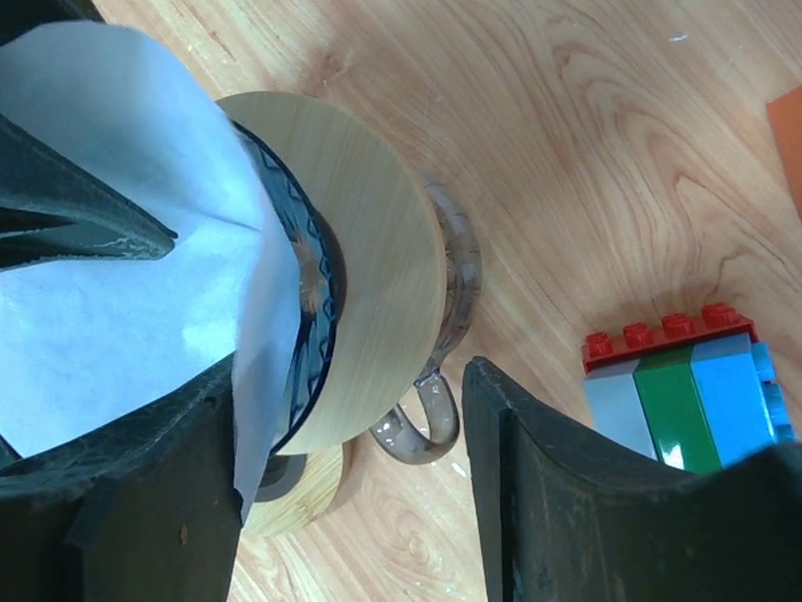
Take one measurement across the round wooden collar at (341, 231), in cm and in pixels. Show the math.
True span ≈ 10.2 cm
Endpoints: (318, 99), (374, 422)
Span in the image = √((374 - 318)² + (422 - 99)²) = 328 px
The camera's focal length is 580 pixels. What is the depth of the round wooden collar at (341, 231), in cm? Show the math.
Distance = focal length · true span / span in the image = 580 · 10.2 / 328 = 18.0 cm
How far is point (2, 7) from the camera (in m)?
0.123
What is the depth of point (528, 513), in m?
0.077
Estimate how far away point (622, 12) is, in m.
0.245
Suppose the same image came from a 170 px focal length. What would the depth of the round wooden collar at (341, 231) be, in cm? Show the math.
Distance = focal length · true span / span in the image = 170 · 10.2 / 328 = 5.3 cm
